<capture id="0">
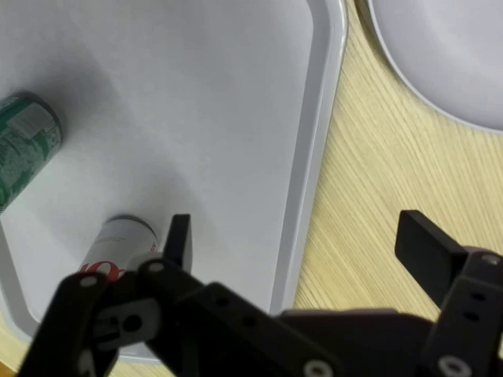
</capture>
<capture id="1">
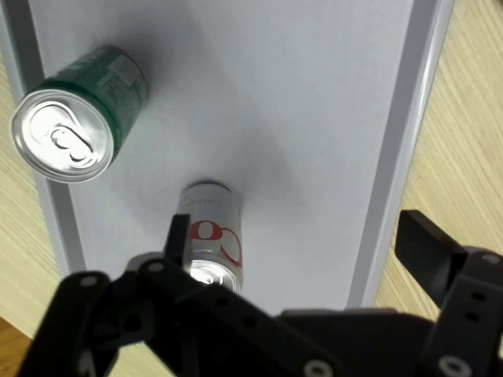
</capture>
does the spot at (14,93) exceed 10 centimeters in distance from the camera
yes
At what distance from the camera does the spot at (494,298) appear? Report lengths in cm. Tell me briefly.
Somewhere near 9.3 centimeters.
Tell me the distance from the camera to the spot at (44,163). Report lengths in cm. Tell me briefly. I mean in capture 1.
Estimated at 20.0 centimeters.
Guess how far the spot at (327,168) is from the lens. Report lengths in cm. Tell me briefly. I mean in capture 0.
Roughly 31.9 centimeters from the viewpoint.
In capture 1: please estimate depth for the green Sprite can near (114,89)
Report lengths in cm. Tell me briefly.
About 21.4 centimeters.
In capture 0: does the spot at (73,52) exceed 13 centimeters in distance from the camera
yes
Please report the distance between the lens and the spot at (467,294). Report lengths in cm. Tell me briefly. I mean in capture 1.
Maybe 9.5 centimeters.
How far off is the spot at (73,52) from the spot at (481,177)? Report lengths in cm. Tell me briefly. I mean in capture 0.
About 33.1 centimeters apart.
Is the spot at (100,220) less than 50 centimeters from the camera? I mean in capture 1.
yes
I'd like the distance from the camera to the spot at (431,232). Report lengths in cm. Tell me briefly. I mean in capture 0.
Approximately 14.0 centimeters.
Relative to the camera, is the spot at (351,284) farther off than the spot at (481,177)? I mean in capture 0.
yes
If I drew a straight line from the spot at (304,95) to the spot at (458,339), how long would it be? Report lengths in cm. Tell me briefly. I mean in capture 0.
The distance is about 22.7 centimeters.
